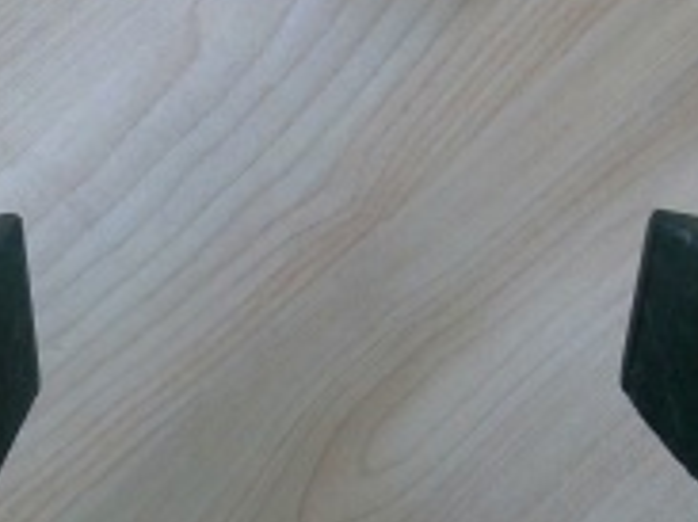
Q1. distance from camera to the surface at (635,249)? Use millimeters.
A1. I'd estimate 225 mm.

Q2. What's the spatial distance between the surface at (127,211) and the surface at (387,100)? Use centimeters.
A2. The distance is about 7.8 cm.

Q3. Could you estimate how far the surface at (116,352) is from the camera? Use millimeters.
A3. About 218 mm from the camera.

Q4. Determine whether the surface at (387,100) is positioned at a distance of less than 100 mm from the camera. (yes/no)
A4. No.

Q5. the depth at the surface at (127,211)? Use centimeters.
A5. Close to 22.5 cm.

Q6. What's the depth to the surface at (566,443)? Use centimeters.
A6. Somewhere near 21.5 cm.

